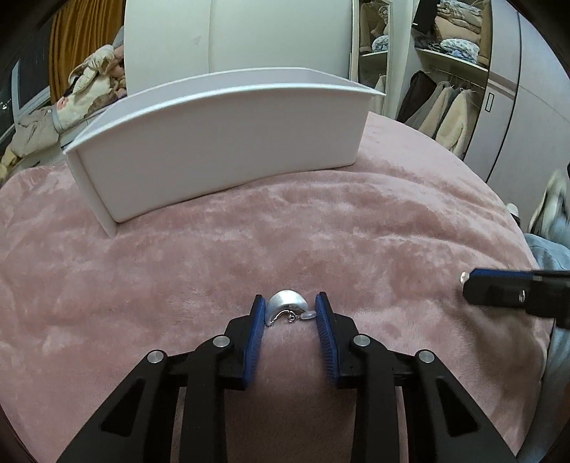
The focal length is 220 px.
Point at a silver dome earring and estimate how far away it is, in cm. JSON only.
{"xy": [287, 302], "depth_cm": 11.7}
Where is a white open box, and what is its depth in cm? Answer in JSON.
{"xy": [221, 149], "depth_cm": 16.5}
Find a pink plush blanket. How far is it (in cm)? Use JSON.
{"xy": [321, 231], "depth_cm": 16.3}
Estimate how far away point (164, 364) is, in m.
0.06
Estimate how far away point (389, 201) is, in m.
0.18
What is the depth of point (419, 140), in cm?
33.0
